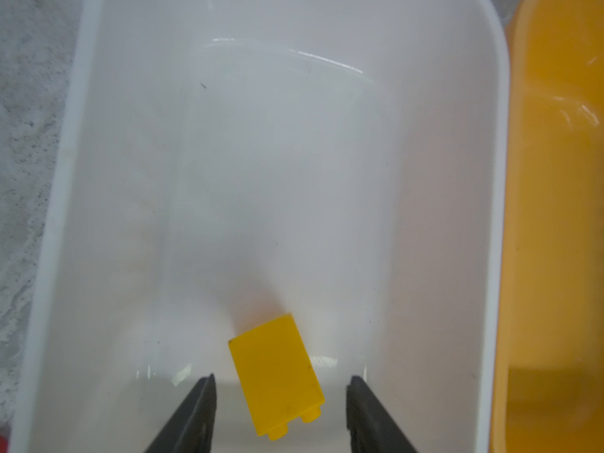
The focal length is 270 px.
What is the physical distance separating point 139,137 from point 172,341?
0.099 m

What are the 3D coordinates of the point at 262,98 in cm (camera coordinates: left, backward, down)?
(2.4, -16.0, -7.0)

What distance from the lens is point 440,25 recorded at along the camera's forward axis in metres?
0.135

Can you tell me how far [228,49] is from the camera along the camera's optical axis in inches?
6.15

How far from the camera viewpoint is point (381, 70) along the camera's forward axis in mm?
167

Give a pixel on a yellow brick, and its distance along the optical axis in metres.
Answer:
(276, 375), 0.121 metres

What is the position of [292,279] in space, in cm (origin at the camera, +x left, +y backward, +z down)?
(0.6, -15.7, 2.9)

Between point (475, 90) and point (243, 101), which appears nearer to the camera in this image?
point (475, 90)

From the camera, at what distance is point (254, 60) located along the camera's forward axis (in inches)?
6.29

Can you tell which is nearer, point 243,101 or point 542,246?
point 243,101

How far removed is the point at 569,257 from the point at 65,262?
0.964 ft

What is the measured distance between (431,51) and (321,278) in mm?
125

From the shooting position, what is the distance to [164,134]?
14.3 cm

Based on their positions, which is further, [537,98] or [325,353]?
[537,98]

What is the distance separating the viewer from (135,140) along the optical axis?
118mm

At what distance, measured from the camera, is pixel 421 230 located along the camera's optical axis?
0.152m

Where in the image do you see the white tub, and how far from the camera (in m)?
[42, 282], 0.075 m

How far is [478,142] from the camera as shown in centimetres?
12.6

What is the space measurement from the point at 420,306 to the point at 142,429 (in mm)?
154
